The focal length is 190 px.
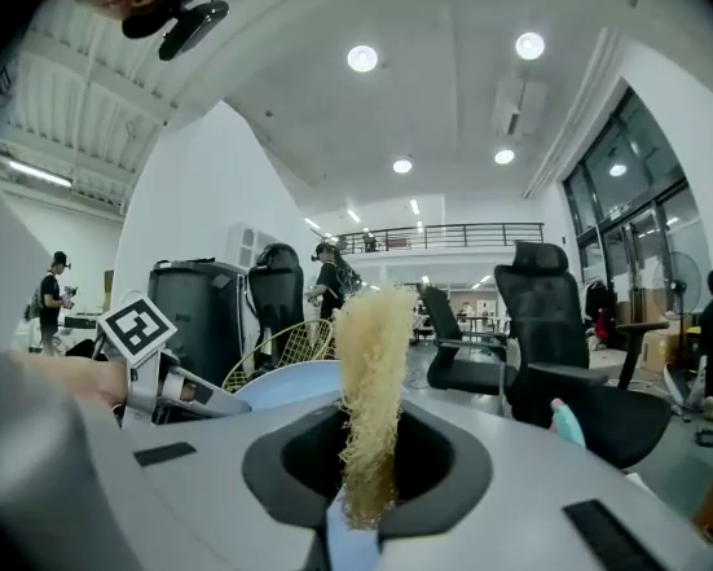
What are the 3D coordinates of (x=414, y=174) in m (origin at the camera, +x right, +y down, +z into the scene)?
(1.635, -3.272, 5.143)

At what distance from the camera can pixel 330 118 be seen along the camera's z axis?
4016mm

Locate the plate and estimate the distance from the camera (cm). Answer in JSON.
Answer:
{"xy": [268, 394], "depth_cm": 23.6}

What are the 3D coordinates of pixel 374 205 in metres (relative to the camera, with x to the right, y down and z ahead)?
(0.566, -2.658, 6.217)

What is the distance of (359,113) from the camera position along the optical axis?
378.3cm

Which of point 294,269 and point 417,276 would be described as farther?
point 417,276

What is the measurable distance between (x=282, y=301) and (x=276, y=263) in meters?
0.217

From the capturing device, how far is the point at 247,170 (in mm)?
2591

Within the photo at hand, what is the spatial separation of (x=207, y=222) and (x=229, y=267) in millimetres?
1383

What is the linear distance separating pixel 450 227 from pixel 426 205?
1.076 metres

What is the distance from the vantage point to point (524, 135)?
9.349 feet

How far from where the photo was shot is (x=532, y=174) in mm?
3633

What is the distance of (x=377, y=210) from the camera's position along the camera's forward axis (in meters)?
6.322

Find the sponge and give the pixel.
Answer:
(372,394)

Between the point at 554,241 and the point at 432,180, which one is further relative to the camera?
the point at 432,180

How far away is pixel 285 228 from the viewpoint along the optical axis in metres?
3.503

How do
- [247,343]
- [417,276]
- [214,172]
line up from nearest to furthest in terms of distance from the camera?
[247,343], [214,172], [417,276]

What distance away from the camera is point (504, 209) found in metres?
4.458

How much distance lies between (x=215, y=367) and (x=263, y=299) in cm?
51.3
